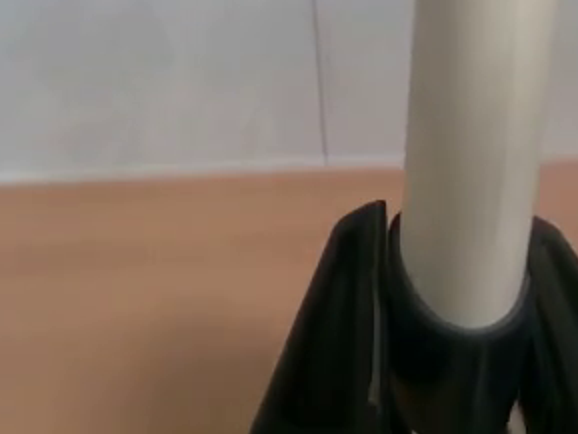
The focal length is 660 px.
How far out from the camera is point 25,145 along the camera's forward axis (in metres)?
0.698

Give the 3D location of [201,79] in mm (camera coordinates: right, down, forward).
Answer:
(-79, -130, 649)

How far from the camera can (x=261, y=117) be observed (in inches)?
26.49

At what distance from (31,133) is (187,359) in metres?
0.335

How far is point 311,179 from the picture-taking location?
646 millimetres

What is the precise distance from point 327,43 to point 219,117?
133mm

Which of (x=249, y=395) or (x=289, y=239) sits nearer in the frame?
(x=249, y=395)

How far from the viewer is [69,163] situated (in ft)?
2.319

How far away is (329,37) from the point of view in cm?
61.8

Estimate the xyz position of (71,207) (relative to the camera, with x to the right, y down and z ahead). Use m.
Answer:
(-0.191, -0.008, 0.626)

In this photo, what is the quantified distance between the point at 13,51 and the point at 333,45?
28.6cm

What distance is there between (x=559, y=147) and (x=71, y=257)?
1.625 ft

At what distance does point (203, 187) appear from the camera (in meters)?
0.645

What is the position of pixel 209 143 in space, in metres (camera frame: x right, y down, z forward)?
(-0.077, -0.075, 0.691)

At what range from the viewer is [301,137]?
2.242 feet

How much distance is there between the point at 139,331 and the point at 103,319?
0.031 metres

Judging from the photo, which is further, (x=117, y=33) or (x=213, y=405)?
(x=117, y=33)

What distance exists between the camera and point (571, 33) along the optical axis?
1.978ft

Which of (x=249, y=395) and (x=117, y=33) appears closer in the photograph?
(x=249, y=395)

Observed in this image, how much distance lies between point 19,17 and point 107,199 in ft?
0.557

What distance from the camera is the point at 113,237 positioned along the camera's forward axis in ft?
1.929
